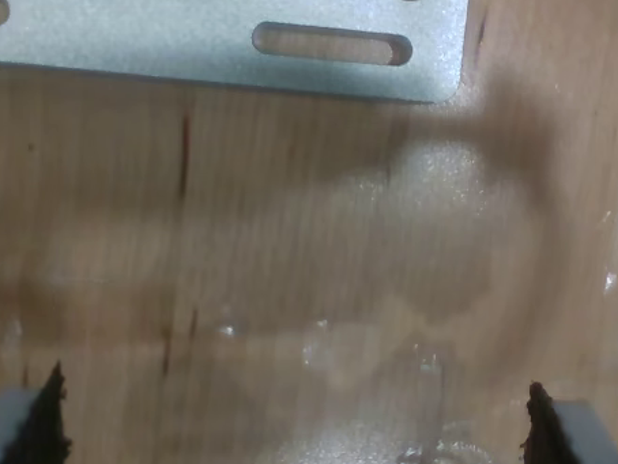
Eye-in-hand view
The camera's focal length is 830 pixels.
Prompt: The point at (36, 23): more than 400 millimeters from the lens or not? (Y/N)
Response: N

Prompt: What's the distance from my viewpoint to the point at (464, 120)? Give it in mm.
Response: 172 millimeters

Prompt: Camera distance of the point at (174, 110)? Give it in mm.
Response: 165 millimeters

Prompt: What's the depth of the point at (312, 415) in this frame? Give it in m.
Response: 0.178 meters

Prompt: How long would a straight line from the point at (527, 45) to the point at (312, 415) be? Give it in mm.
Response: 90 millimeters

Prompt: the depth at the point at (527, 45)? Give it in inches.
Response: 6.8 inches

